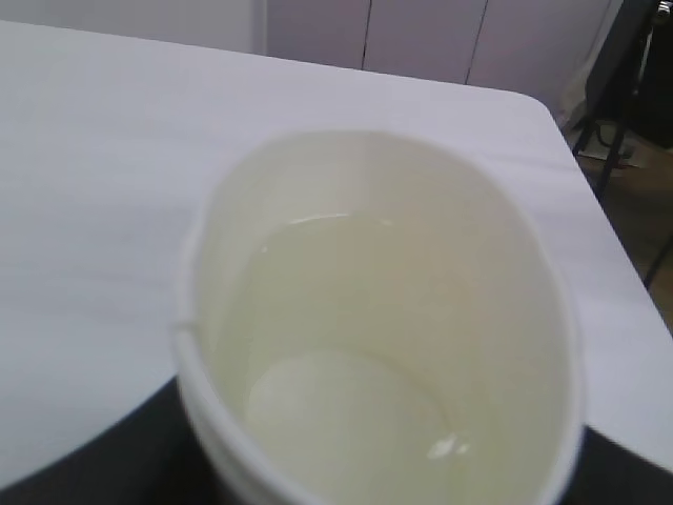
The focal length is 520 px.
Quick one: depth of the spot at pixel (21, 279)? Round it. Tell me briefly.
Approximately 22cm.

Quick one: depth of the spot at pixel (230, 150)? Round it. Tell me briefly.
Approximately 32cm.

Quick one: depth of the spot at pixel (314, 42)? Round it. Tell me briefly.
Approximately 173cm.

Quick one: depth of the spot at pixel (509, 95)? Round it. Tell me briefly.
Approximately 44cm.

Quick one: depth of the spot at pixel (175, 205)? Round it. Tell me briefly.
Approximately 27cm.

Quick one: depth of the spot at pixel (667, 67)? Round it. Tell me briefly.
Approximately 124cm.

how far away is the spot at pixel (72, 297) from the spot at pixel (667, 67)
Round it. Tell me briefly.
They're about 143cm apart.

